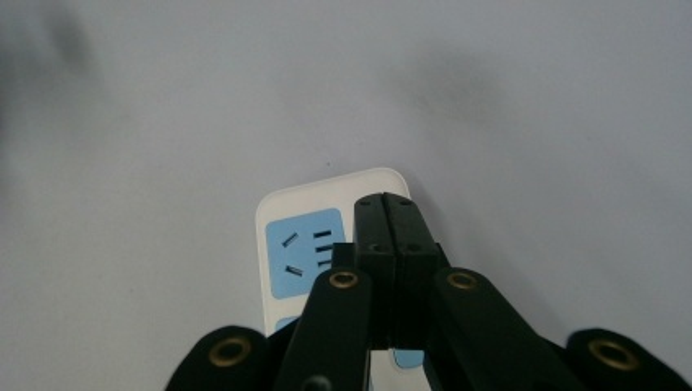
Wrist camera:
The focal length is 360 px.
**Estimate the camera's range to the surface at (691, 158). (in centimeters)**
16.7cm

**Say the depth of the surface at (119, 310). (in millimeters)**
186mm

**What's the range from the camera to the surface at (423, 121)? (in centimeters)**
19.7cm

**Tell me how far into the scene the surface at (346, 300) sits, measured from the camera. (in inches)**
2.6in

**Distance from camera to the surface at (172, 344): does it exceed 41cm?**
No

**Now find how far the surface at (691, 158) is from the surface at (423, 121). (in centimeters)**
12.6cm

